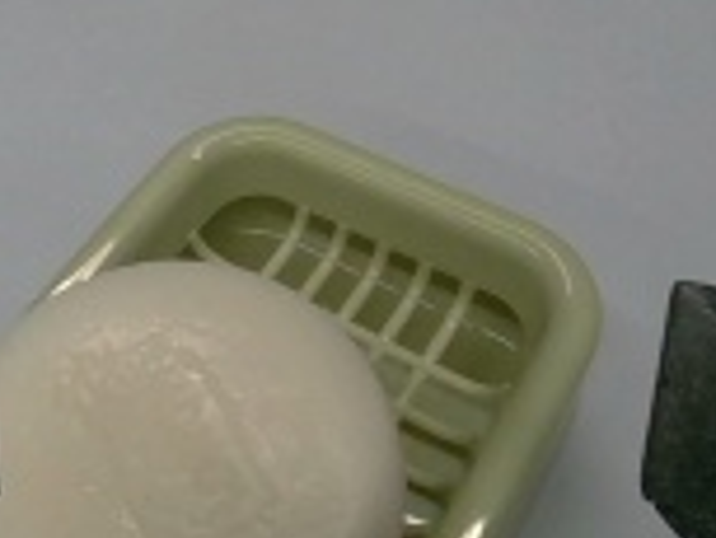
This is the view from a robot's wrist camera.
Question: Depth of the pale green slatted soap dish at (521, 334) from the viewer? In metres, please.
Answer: ~0.184m

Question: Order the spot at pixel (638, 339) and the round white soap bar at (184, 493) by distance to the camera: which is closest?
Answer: the round white soap bar at (184, 493)

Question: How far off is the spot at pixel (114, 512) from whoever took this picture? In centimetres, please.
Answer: ~12.8cm

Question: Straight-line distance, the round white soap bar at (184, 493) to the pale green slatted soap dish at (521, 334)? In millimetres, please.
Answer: ~76mm

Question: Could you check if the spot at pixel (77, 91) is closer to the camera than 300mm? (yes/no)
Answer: yes

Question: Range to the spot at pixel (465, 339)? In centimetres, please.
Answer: ~18.8cm

